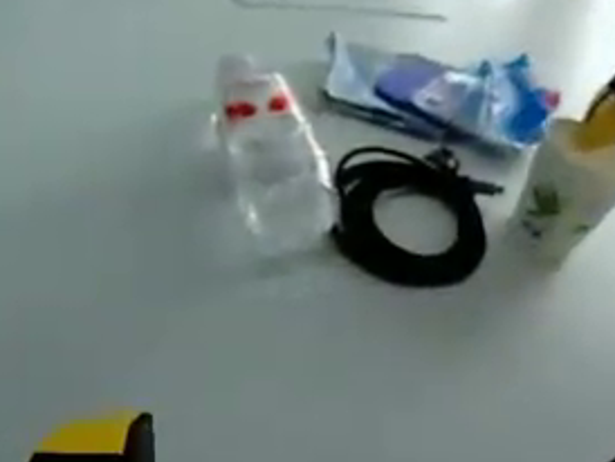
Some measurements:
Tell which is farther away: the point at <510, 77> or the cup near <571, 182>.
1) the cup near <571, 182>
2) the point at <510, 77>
2
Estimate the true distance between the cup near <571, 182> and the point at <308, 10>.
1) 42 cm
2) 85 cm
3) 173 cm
1
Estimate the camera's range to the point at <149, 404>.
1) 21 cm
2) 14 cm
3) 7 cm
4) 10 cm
1
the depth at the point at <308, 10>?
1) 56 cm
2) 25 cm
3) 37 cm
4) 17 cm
1
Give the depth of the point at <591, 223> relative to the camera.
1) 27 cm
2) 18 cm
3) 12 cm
1
